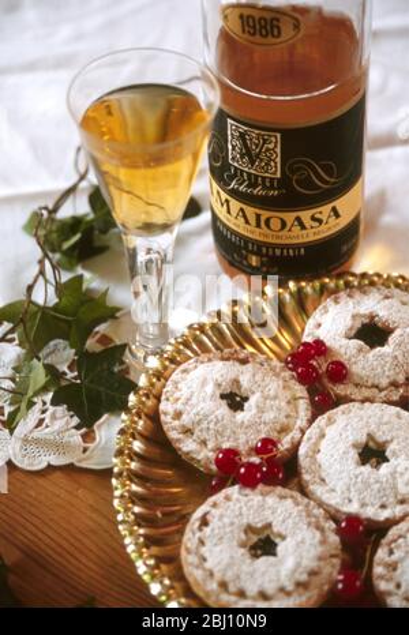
The golden dessert wine at 146,153 less wide than 1 inch?
A: No B: Yes
-> A: No
Is the bottle neck label at 288,192 more than 9 inches in width?
A: Yes B: No
-> B: No
How far does the glass stem at 150,290 lie from the point of view of this shot?
A: 58.3 inches B: 101.1 inches C: 33.6 inches
-> C: 33.6 inches
longest dimension the stemmed glass at 145,161
A: 1.1 inches B: 1.9 inches C: 3.3 inches D: 5.7 inches
-> D: 5.7 inches
How wide do my fingers need to spread to hold the round jam tart at 261,549?
A: 2.7 inches B: 1.4 inches C: 5.1 inches
-> A: 2.7 inches
Please work out how wide the glass stem at 150,290 is.
-> 0.7 inches
